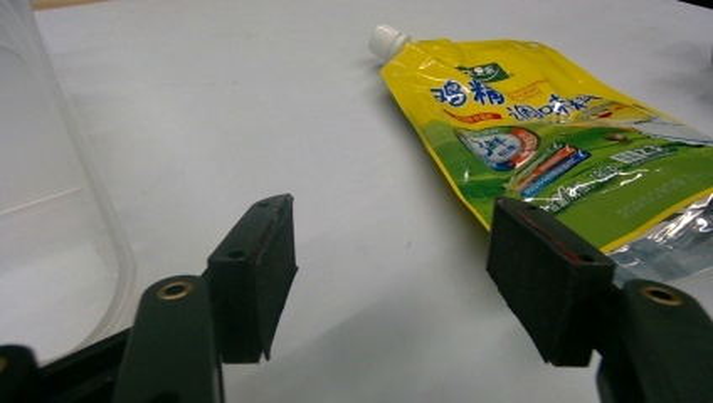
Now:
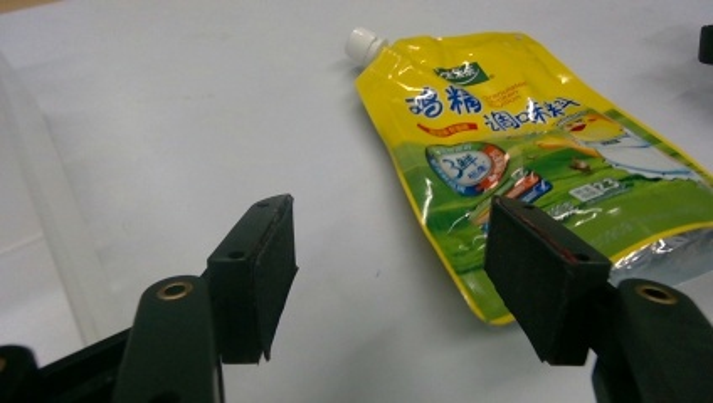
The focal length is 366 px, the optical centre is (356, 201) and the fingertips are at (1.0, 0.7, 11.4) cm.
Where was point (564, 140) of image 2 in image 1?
[593, 122]
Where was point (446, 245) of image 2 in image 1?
[484, 210]
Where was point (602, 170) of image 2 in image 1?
[641, 140]
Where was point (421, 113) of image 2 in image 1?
[445, 101]
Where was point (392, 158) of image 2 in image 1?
[421, 137]
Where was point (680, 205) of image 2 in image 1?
out of view
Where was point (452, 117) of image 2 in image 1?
[476, 107]
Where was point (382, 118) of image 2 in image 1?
[409, 103]
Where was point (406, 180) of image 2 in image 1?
[437, 154]
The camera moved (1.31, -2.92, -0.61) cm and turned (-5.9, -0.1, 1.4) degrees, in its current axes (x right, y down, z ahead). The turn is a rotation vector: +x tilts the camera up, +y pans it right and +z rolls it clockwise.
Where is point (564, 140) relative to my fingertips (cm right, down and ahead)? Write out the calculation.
Match in image 1: (593, 122)
Lens distortion: small
With the camera's turn undone = (593, 122) rotated by (5.9, 0.1, -1.4) degrees = (598, 75)
Parallax in y = 75 - 140 = -65 px
Pixels from centre = 75 - 201 = -126 px
Depth = (focal length · move down - pixels from centre · move ahead) / parallax = (366 · (-2.92) - (-126) · (-0.61)) / (-65) = (-1068.72 - 76.86) / (-65) = -1145.58 / (-65) = 17.6 cm
Right of the camera = (x - centre x) · depth / focal length = (564 - 356) · 17.6 / 366 = 10.0 cm
Down from the camera = (y - centre y) · depth / focal length = (140 - 201) · 17.6 / 366 = -2.9 cm
From the fingertips = (right, down, depth) - fingertips = (10.0, -2.9, 17.6) - (1.0, 0.7, 11.4) = (9.0, -3.6, 6.2) cm
Is that point where the fingertips would close? no
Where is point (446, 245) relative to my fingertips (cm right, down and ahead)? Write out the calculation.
Match in image 1: (484, 210)
Lens distortion: small
With the camera's turn undone = (484, 210) rotated by (5.9, 0.1, -1.4) degrees = (485, 169)
Parallax in y = 169 - 245 = -76 px
Pixels from centre = 169 - 201 = -32 px
Depth = (focal length · move down - pixels from centre · move ahead) / parallax = (366 · (-2.92) - (-32) · (-0.61)) / (-76) = (-1068.72 - 19.52) / (-76) = -1088.24 / (-76) = 14.3 cm
Right of the camera = (x - centre x) · depth / focal length = (446 - 356) · 14.3 / 366 = 3.5 cm
Down from the camera = (y - centre y) · depth / focal length = (245 - 201) · 14.3 / 366 = 1.7 cm
From the fingertips = (right, down, depth) - fingertips = (3.5, 1.7, 14.3) - (1.0, 0.7, 11.4) = (2.5, 1.0, 2.9) cm
Is that point where the fingertips would close? no
